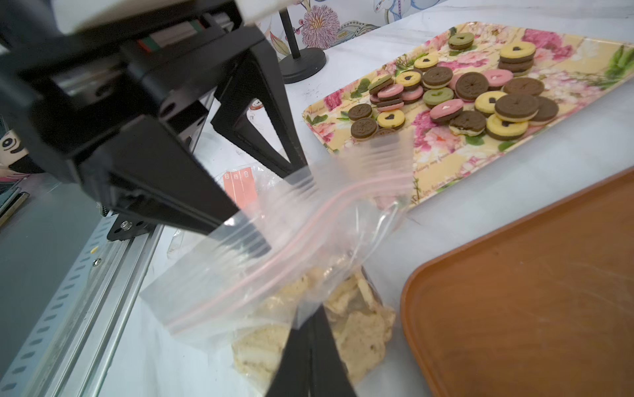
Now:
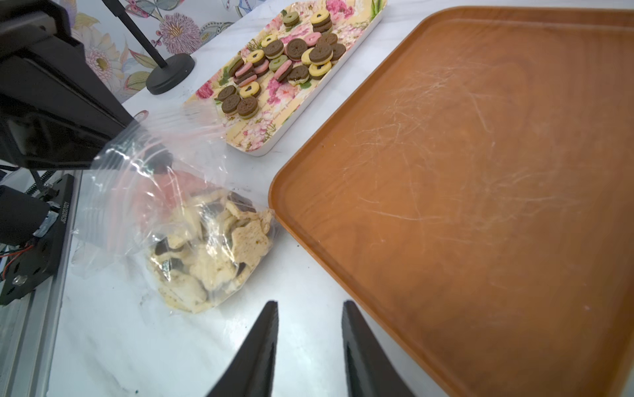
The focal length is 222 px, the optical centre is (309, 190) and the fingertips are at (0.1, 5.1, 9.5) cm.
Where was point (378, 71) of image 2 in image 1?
[630, 174]
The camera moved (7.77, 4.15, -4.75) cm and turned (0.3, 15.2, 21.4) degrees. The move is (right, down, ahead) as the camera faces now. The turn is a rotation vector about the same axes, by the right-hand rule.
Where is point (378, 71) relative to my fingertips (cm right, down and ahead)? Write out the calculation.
In image 1: (630, 174)
Lens distortion: small
Corrected for the turn = (630, 174) rotated by (-0.3, -15.2, -21.4) degrees = (478, 101)
Parallax in x = 478 - 378 = 100 px
Pixels from centre = 478 - 309 = 169 px
Depth = (focal length * move right - pixels from centre * move ahead) / parallax = (222 * 7.77 - 169 * (-4.75)) / 100 = (1724.94 - (-802.75)) / 100 = 2527.69 / 100 = 25.3 cm
Right of the camera ~ 7.8 cm
Down from the camera ~ -12.6 cm
From the fingertips = (right, down, depth) - fingertips = (7.8, -12.6, 25.3) - (0.1, 5.1, 9.5) = (7.7, -17.7, 15.8) cm
Would the fingertips close on that exact spot? no
